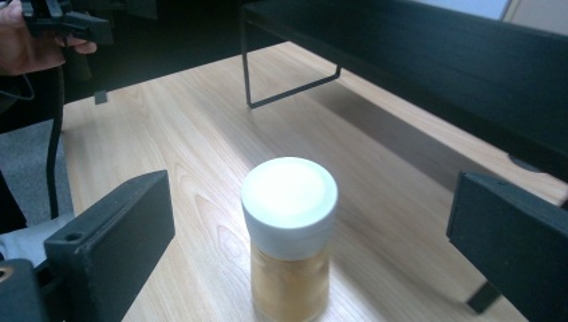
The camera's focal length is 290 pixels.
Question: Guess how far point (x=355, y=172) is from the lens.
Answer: approx. 0.459 meters

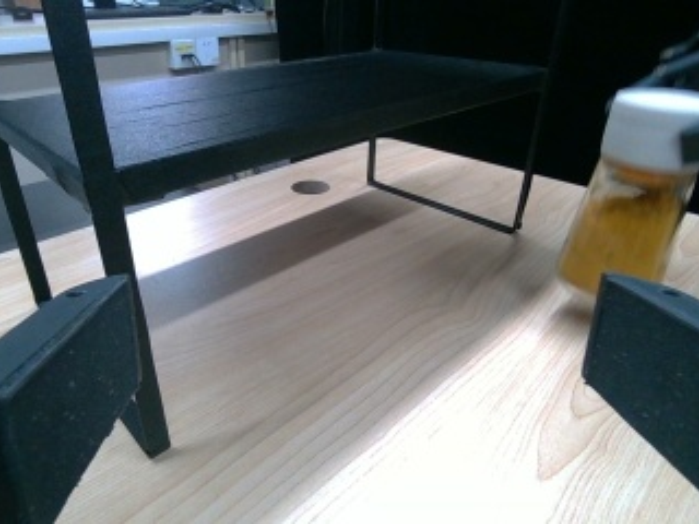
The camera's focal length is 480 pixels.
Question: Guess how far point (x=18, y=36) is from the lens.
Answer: approx. 1.210 meters

